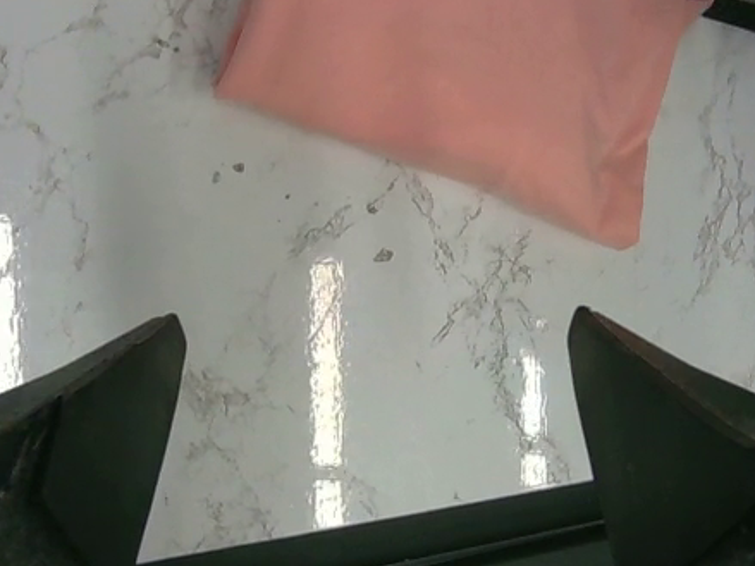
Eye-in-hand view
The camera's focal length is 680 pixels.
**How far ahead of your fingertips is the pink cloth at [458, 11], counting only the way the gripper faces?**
22.0 centimetres

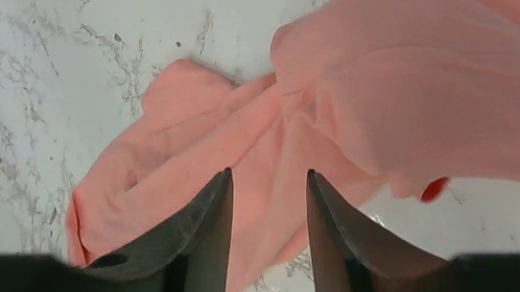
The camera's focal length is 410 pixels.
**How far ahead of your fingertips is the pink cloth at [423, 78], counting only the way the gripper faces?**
6.2 centimetres

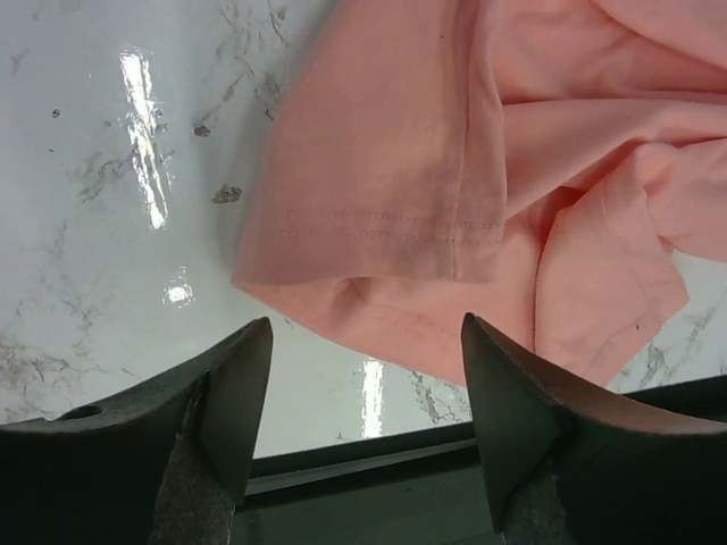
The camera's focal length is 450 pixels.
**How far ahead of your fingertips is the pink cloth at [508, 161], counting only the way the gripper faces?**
5.9 centimetres

